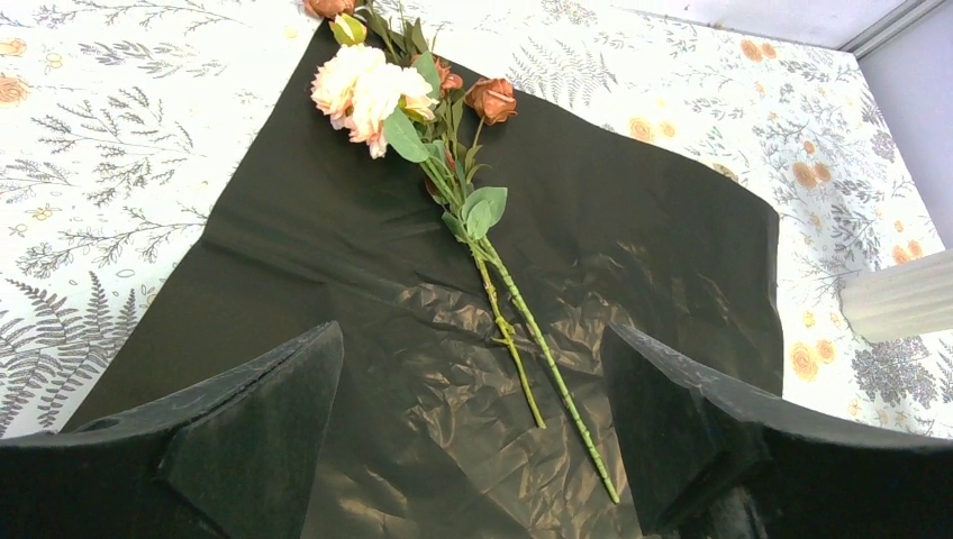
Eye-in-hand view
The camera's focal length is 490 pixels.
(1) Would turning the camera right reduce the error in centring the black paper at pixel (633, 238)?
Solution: yes
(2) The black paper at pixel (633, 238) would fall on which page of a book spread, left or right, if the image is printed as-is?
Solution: right
